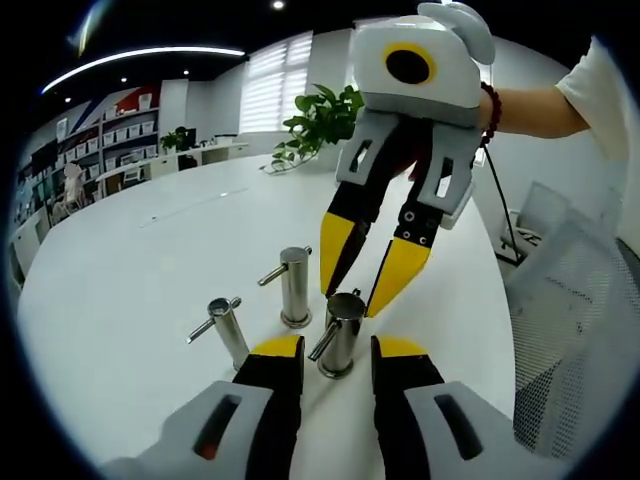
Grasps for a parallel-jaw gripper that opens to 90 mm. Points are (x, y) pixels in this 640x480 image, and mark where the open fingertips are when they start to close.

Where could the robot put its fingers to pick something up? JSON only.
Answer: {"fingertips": [[266, 270], [311, 321]]}

